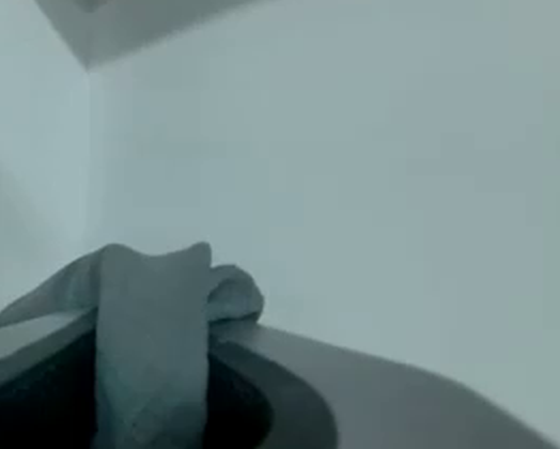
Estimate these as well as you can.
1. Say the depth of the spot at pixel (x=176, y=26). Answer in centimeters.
around 28.7 cm
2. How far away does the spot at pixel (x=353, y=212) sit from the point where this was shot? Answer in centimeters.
around 25.1 cm
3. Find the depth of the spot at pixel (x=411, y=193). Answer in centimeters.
around 23.4 cm
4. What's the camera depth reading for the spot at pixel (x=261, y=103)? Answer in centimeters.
around 26.6 cm
